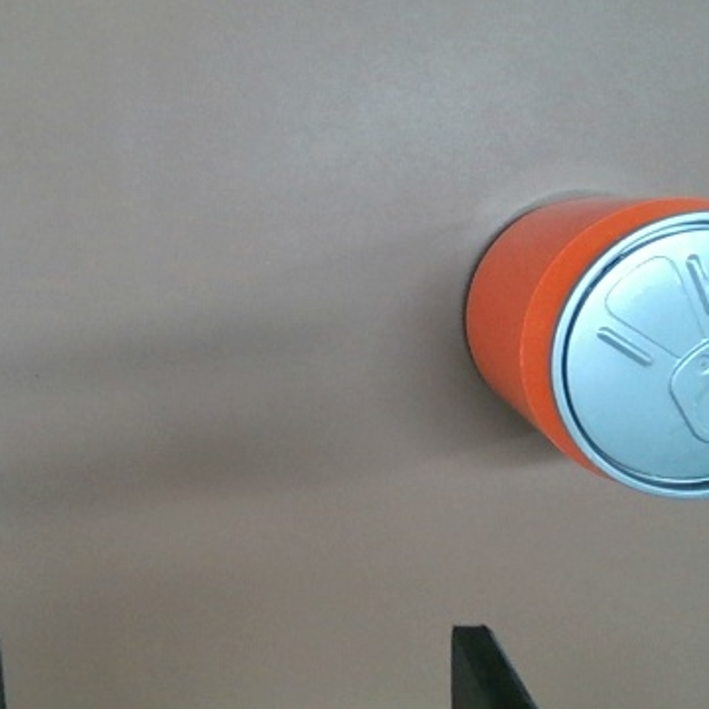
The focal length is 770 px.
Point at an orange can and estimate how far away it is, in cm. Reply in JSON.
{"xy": [670, 333], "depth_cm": 41.9}
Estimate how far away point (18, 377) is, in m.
0.650
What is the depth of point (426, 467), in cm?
65.1
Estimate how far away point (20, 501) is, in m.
0.673
